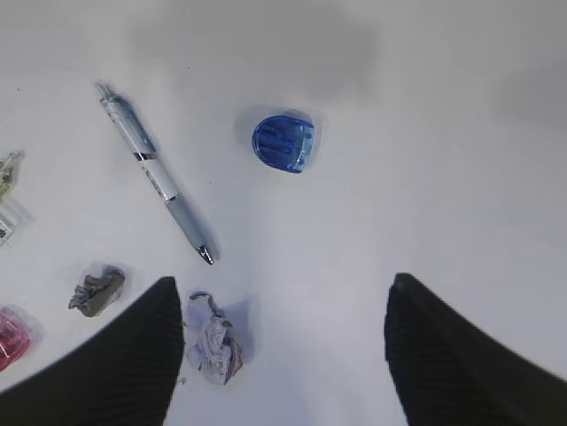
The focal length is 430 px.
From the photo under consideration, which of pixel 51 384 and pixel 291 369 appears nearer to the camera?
pixel 51 384

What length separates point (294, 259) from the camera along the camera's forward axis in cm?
31.9

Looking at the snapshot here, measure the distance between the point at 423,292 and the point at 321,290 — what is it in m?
0.22

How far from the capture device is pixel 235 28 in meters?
0.30

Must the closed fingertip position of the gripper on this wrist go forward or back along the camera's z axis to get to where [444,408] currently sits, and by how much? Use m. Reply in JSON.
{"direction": "back", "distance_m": 0.038}

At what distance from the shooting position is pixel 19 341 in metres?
0.32

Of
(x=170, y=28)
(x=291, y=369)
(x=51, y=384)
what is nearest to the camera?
(x=51, y=384)

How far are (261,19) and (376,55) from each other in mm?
82

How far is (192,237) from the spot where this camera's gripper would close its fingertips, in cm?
20.0

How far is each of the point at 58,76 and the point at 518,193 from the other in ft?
1.10

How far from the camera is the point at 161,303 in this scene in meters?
0.10

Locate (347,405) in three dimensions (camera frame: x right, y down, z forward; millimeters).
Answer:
(47, 157, 329)

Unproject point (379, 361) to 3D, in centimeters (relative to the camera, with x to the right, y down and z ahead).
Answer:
(7.0, 12.3, 32.5)

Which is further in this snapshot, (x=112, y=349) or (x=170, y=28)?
(x=170, y=28)

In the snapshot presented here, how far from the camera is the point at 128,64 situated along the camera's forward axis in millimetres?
308

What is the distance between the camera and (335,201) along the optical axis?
313mm

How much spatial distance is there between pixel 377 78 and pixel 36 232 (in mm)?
271

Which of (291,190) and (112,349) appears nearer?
(112,349)

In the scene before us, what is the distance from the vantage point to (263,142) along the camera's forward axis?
29.6 centimetres

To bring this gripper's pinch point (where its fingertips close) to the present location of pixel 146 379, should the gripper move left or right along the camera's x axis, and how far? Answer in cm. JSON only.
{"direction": "left", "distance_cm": 2.8}

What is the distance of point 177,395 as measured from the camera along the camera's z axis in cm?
33.4

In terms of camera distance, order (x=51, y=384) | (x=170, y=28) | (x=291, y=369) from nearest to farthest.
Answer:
1. (x=51, y=384)
2. (x=170, y=28)
3. (x=291, y=369)

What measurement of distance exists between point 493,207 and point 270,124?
167mm

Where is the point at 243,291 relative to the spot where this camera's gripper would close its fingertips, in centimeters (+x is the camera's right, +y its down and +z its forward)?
(-3.0, 4.5, 20.2)

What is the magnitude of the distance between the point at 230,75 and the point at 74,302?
18.8 cm

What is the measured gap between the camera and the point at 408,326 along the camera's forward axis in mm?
101

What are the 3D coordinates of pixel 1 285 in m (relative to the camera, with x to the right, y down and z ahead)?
(-0.214, 0.067, 0.330)
